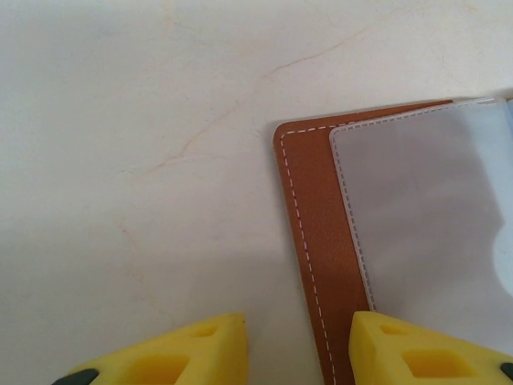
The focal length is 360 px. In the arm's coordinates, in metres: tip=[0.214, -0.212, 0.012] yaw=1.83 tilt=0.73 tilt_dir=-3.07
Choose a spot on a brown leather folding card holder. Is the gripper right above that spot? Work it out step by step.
Brown leather folding card holder: at (315, 224)
Spot straight below the gripper: (298, 329)
Offset right in the picture ≈ 0.005 m
Offset up in the picture ≈ 0.029 m
Picture right, in the arm's axes = (cos(yaw), sin(yaw)) = (cos(1.83), sin(1.83)) = (-0.256, 0.967)
Picture up, in the arm's axes = (-sin(yaw), cos(yaw)) = (-0.967, -0.256)
Move = offset right * picture right + offset up * picture up = 0.005 * (-0.256, 0.967) + 0.029 * (-0.967, -0.256) = (-0.029, -0.003) m
Goal = tip + move = (0.214, -0.212) + (-0.029, -0.003) = (0.185, -0.215) m
Distance to move = sqrt((-0.029)^2 + (-0.003)^2) = 0.029 m
Lined up (within 0.02 m)? 0.029 >= 0.02, so no
